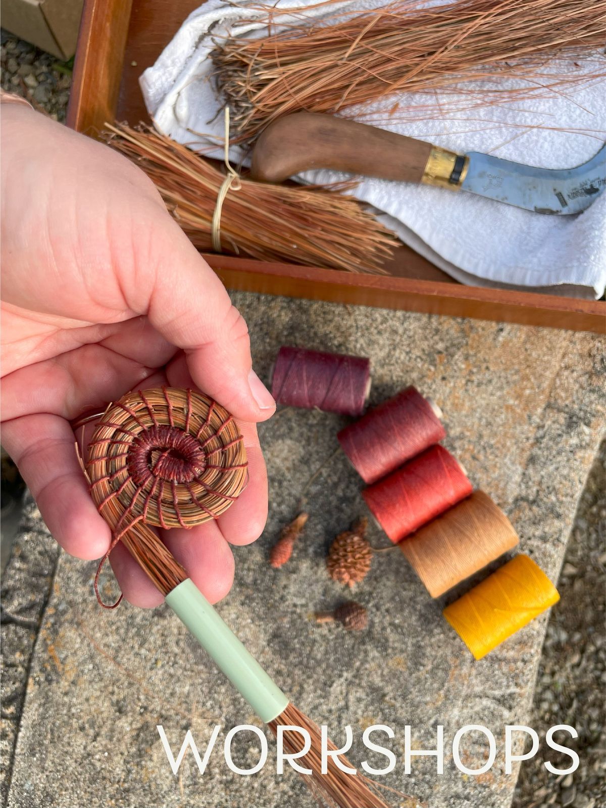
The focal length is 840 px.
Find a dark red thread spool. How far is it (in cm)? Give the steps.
Location: (391, 434)
Edges: (350, 460), (436, 407)
Span in pixels = √((436 - 350)² + (460 - 407)²) = 101 px
Physical span ≈ 5.8 cm
Depth = focal length × physical span / span in pixels = 840 × 5.8 / 101 = 48.2 cm
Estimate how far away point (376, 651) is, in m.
0.50
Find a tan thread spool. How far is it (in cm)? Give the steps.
Location: (459, 543)
Edges: (415, 571), (504, 514)
Span in pixels = √((504 - 415)² + (571 - 514)²) = 106 px
Physical span ≈ 6.0 cm
Depth = focal length × physical span / span in pixels = 840 × 6.0 / 106 = 47.5 cm
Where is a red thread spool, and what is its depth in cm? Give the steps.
Location: (417, 492)
Edges: (375, 518), (460, 465)
Span in pixels = √((460 - 375)² + (518 - 465)²) = 100 px
Physical span ≈ 5.6 cm
Depth = focal length × physical span / span in pixels = 840 × 5.6 / 100 = 47.0 cm
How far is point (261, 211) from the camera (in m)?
0.46
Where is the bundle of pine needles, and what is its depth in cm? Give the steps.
Location: (258, 209)
Edges: (105, 137), (386, 257)
Span in pixels = √((386 - 105)² + (257 - 137)²) = 306 px
Physical span ≈ 17.0 cm
Depth = focal length × physical span / span in pixels = 840 × 17.0 / 306 = 46.7 cm
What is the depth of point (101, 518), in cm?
38.0
